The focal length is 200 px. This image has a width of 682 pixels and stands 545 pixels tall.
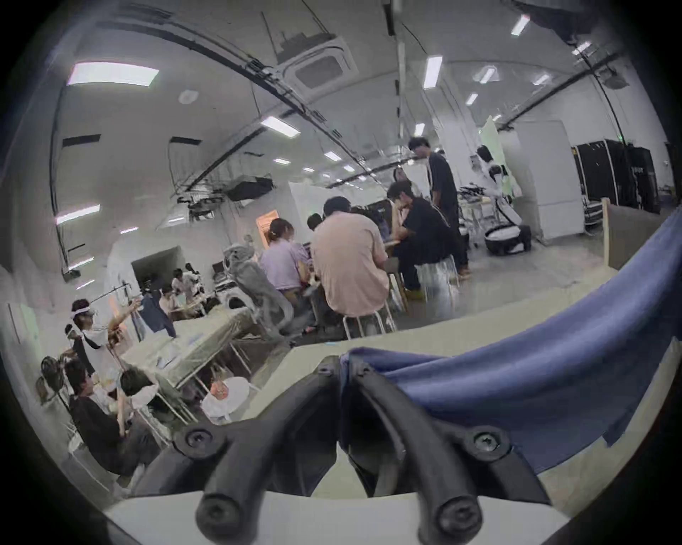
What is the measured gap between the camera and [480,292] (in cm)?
179.7

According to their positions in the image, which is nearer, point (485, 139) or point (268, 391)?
point (268, 391)

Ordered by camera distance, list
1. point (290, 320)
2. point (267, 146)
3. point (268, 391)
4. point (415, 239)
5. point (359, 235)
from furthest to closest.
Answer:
point (267, 146)
point (415, 239)
point (290, 320)
point (359, 235)
point (268, 391)

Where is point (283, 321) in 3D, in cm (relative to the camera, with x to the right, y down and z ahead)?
(-43.7, 36.6, 147.3)

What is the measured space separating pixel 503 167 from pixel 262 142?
650.5cm

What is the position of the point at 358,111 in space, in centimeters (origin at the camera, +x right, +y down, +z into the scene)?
(55.9, -516.1, 511.5)

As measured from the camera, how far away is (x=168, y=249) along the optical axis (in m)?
4.560

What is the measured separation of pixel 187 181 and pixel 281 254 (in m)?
6.196

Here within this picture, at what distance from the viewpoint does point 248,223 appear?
663.3 centimetres

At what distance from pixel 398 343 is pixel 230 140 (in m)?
6.868

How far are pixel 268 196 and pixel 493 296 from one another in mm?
6678

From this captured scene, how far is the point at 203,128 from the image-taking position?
3719mm

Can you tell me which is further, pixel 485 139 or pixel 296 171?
pixel 296 171

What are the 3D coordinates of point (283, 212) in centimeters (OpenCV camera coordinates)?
(-186.8, -196.0, 618.9)

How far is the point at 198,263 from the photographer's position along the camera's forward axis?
211.32 inches

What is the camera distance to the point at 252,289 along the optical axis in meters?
1.390

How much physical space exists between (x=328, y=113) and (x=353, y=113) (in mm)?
846

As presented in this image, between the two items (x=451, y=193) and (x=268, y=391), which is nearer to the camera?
(x=268, y=391)

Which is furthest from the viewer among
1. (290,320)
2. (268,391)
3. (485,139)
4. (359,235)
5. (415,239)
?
(485,139)

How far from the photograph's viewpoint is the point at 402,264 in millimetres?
1959

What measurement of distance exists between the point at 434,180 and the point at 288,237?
5.088 ft

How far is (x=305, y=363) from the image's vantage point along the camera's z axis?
90.5 cm

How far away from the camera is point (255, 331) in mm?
2003
